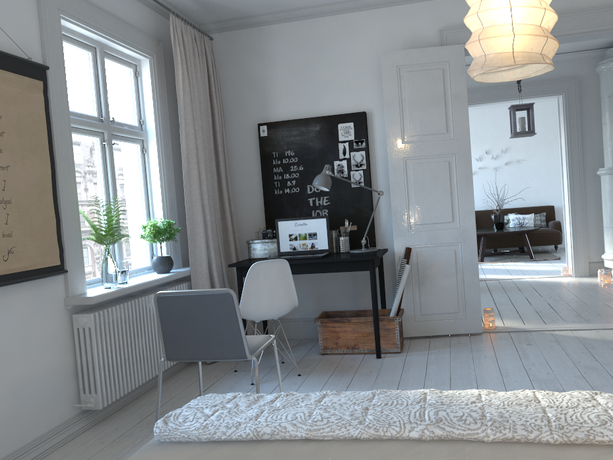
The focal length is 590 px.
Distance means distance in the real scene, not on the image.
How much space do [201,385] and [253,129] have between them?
8.38 ft

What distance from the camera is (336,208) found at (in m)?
4.99

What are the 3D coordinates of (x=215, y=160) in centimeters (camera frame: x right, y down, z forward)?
(-77, -59, 498)

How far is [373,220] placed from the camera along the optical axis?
4920mm

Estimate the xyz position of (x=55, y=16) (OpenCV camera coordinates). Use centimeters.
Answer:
(-142, -121, 333)

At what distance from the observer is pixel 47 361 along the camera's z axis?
10.2 feet

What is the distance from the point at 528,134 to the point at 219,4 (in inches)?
130

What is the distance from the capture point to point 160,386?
116 inches

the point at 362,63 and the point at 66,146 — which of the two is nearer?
the point at 66,146

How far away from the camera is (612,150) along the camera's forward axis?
6876mm

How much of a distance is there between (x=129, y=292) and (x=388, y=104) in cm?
250

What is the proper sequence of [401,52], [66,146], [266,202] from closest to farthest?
1. [66,146]
2. [401,52]
3. [266,202]

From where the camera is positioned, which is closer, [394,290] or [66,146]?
[66,146]

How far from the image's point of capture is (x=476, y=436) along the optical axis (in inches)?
53.7

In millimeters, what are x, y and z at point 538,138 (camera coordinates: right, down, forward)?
(4441, -1746, 11171)

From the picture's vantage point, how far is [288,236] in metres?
4.76

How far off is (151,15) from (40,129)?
70.2 inches

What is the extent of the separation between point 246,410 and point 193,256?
9.55 feet

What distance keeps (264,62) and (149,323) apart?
8.28 feet

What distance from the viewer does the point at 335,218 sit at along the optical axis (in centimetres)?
499

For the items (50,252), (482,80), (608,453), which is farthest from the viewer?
(50,252)

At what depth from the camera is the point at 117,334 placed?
11.4 ft

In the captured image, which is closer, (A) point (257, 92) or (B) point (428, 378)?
(B) point (428, 378)
